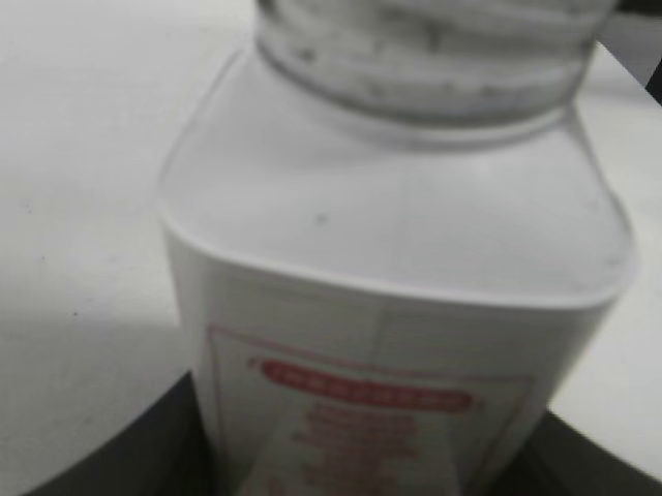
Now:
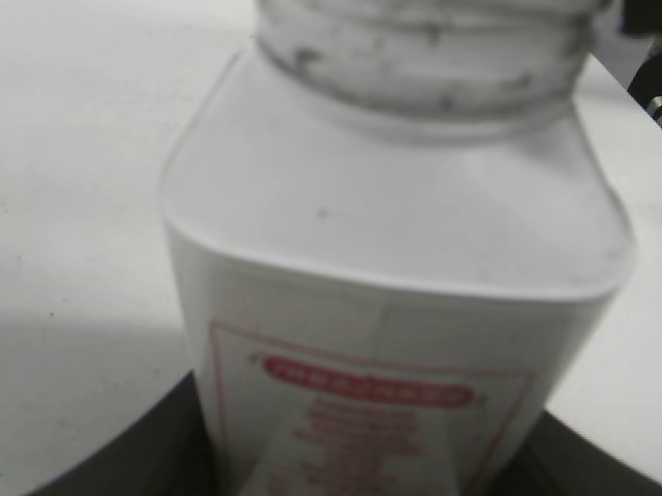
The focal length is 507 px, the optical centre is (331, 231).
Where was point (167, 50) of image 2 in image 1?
[183, 52]
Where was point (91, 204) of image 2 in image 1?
[111, 205]
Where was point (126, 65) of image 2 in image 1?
[143, 68]
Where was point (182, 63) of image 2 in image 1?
[198, 65]
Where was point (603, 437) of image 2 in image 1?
[624, 438]
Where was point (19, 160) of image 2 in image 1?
[40, 162]
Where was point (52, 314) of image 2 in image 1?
[75, 314]
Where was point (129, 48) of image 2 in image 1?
[146, 50]
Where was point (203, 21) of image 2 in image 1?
[218, 23]
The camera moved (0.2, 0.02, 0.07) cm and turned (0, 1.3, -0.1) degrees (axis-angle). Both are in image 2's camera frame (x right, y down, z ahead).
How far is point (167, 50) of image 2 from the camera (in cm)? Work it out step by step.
Same point in image 1: (183, 52)
Lens distortion: small
Without the rotation = (183, 52) rotated by (0, -1.3, 0.1) degrees = (171, 50)
Shift in x = 171 - 167 = 4 px, too small to triangulate
Depth ≈ 27.6 cm
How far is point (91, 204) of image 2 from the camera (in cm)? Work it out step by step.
Same point in image 1: (111, 205)
Lens distortion: small
Without the rotation = (111, 205) rotated by (0, -1.3, 0.1) degrees = (97, 204)
Shift in x = 97 - 91 = 6 px, too small to triangulate
Depth ≈ 17.9 cm
